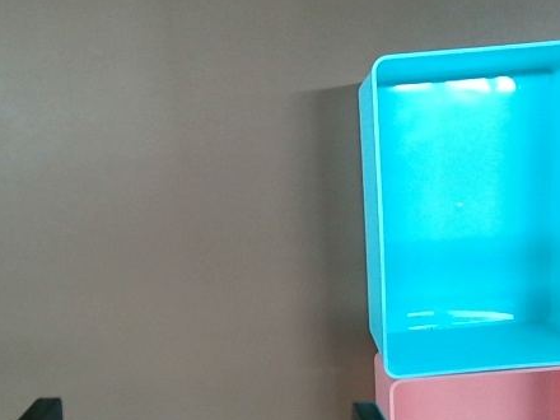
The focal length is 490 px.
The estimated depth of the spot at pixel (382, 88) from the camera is 573 millimeters.
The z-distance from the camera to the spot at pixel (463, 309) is 606 millimeters.
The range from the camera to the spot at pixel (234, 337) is 590 millimeters.
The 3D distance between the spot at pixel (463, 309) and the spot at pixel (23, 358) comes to 541 millimeters.
